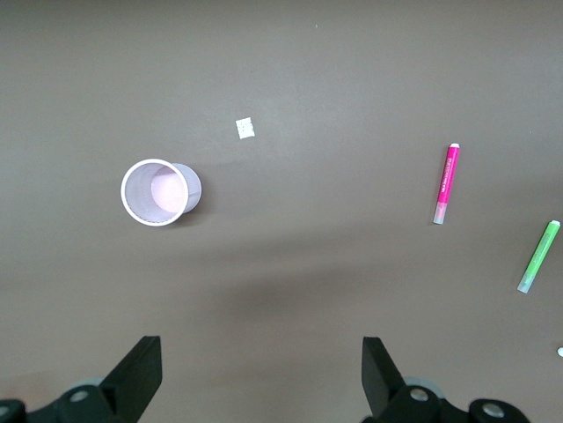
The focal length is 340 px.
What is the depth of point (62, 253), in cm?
55.7
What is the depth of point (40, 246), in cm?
55.4
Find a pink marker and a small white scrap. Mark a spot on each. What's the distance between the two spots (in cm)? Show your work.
Pink marker: at (452, 156), depth: about 54.2 cm
Small white scrap: at (244, 127), depth: about 53.7 cm
Offset across the image: about 33.4 cm
Depth offset = 54.2 - 53.7 = 0.5 cm
Total distance = sqrt(offset across the image^2 + depth offset^2) = sqrt(33.4^2 + 0.5^2) = 33.4 cm
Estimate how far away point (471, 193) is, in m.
0.559
